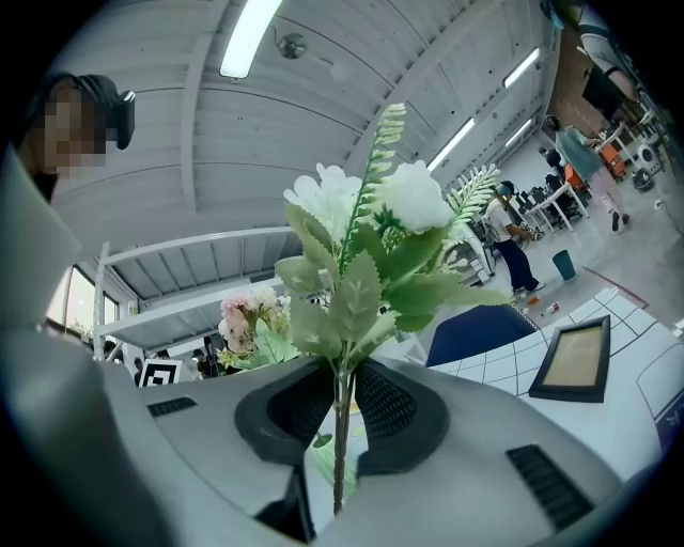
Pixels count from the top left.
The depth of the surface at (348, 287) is 9 cm.
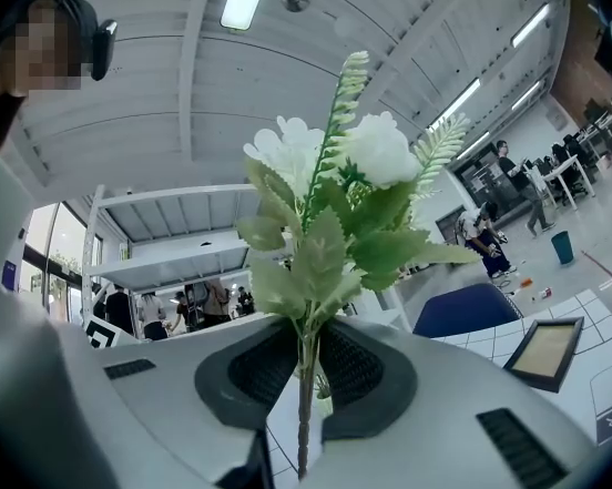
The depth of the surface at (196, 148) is 156 cm.
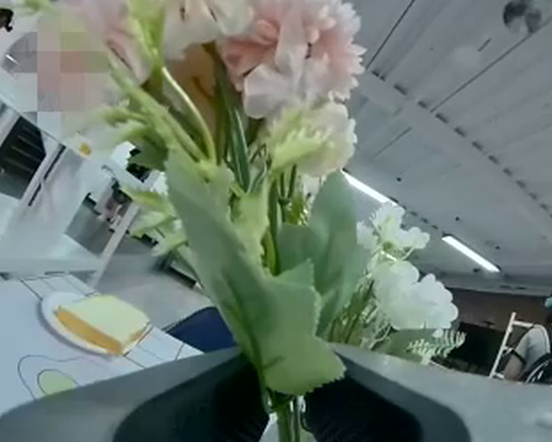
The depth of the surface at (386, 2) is 151 cm.
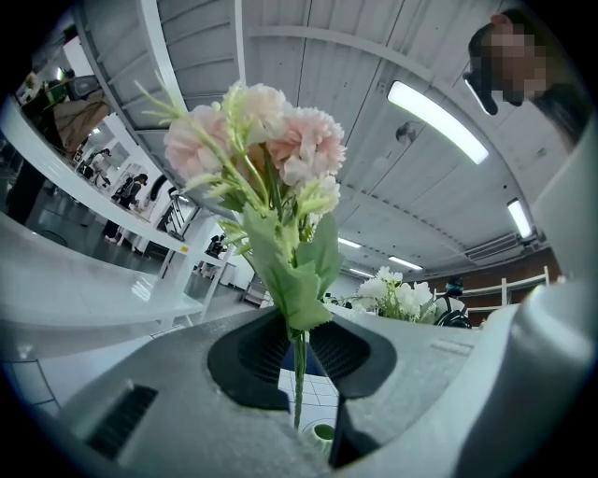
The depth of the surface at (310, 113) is 9 cm.
